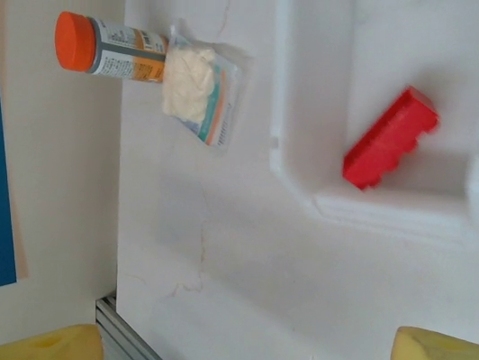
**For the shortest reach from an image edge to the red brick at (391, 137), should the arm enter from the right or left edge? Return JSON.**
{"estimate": "right"}

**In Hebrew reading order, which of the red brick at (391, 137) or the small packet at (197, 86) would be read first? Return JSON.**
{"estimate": "the red brick"}

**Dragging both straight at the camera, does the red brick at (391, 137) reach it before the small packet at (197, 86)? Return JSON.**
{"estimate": "yes"}

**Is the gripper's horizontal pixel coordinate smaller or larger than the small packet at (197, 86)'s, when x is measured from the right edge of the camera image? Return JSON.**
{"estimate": "smaller"}

